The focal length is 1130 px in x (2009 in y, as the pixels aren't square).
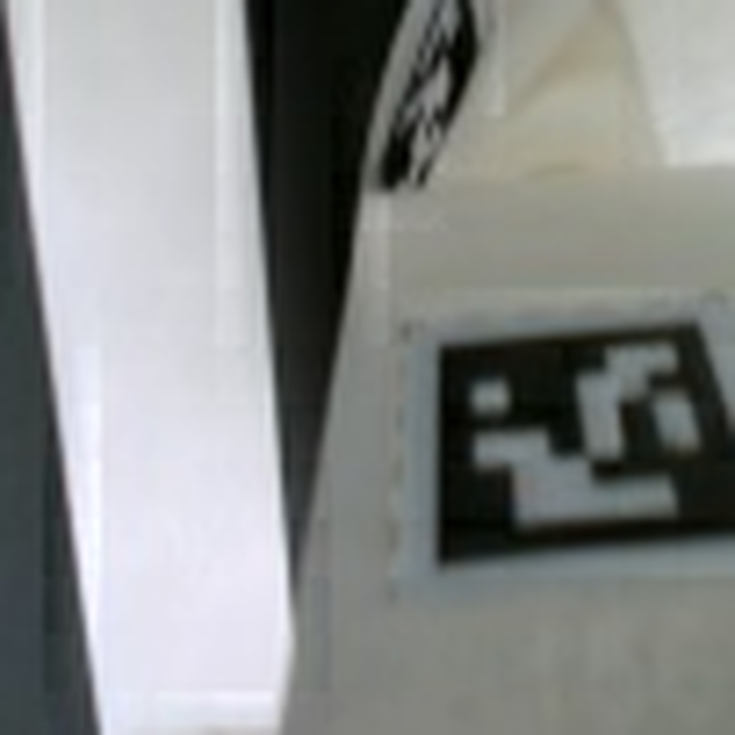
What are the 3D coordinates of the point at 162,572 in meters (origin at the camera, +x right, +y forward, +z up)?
(-0.021, 0.123, -0.012)

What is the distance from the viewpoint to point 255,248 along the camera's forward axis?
0.377ft

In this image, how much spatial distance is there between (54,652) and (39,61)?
64mm

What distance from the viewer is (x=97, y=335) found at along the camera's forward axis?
114 millimetres

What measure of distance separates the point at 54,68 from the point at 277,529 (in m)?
0.035

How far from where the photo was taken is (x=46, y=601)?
0.510 feet

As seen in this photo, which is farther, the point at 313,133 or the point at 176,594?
the point at 313,133

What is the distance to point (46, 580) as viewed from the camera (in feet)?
0.507

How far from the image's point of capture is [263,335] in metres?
0.117

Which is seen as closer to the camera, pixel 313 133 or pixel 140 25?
pixel 140 25

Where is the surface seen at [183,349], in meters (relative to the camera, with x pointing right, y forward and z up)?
(-0.018, 0.116, 0.001)

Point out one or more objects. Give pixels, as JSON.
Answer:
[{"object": "white rectangular leg block", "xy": [601, 616]}]

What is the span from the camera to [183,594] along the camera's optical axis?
124mm

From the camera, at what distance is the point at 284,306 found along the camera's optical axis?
0.150 meters

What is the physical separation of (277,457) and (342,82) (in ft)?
0.112

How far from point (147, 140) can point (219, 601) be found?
0.030 metres

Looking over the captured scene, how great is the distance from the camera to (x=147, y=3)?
0.349 feet
